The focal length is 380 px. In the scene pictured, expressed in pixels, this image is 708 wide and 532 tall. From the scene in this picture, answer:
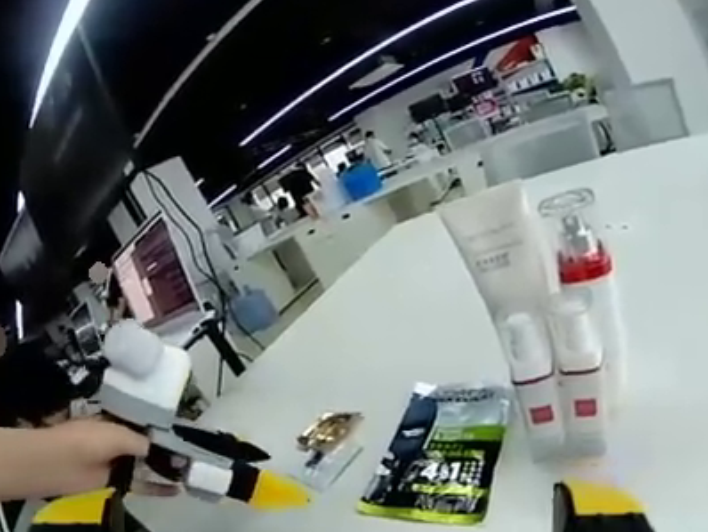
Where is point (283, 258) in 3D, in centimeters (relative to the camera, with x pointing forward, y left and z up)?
(408.1, 77.0, 8.7)

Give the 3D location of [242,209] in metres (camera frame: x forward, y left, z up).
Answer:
(5.390, 1.638, 0.883)

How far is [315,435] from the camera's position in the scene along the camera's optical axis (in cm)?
39.7

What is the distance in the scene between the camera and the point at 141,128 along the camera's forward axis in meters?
3.589

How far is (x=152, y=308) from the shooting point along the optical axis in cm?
80.1

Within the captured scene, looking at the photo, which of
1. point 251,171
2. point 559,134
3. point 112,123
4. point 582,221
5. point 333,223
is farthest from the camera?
point 251,171

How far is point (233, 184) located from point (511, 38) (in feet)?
15.428

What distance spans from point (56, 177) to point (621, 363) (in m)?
1.003

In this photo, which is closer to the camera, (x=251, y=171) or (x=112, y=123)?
(x=112, y=123)

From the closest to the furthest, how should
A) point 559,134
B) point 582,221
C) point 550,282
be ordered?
point 582,221
point 550,282
point 559,134

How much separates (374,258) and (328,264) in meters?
2.237

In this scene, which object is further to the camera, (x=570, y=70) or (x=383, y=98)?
(x=383, y=98)

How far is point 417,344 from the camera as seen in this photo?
0.483 m

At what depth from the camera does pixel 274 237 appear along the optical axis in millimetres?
3754

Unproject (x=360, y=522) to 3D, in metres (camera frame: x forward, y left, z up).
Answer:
(0.249, -0.007, -0.204)

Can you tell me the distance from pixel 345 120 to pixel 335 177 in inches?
124.02

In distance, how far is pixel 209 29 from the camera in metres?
2.602

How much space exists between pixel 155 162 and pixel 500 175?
4.558 m

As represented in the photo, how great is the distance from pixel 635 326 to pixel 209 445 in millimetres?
431

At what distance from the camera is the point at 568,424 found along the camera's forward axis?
0.197 metres

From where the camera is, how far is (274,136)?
5.521 metres

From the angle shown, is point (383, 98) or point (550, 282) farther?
point (383, 98)

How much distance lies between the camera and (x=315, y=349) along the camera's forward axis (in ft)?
2.104
